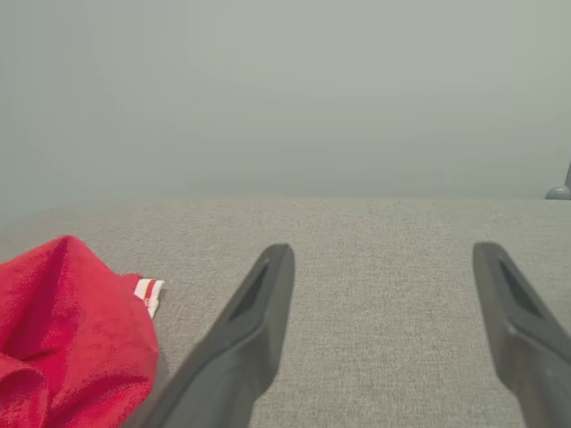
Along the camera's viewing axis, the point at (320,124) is 67.2 centimetres out.
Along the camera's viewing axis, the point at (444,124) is 63.7 centimetres out.
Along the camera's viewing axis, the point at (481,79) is 59.5 centimetres out.
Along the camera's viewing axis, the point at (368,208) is 39.1 centimetres out.
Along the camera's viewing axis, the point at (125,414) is 19.7 centimetres out.
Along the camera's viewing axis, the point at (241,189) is 75.0 centimetres out.
